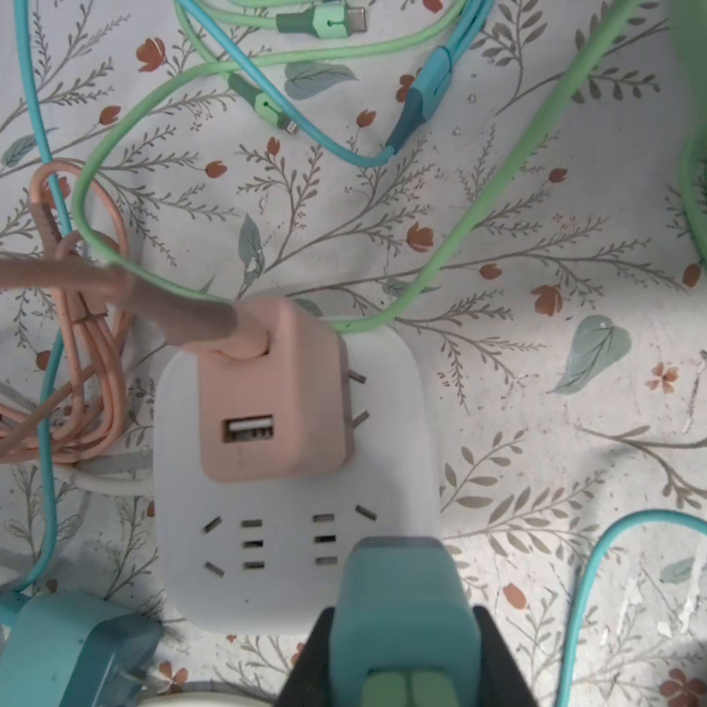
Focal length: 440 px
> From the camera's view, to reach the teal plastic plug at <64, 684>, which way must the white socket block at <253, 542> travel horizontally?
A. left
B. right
A
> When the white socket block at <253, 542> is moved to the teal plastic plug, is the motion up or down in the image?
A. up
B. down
B
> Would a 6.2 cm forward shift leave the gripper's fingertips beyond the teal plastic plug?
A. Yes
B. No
A
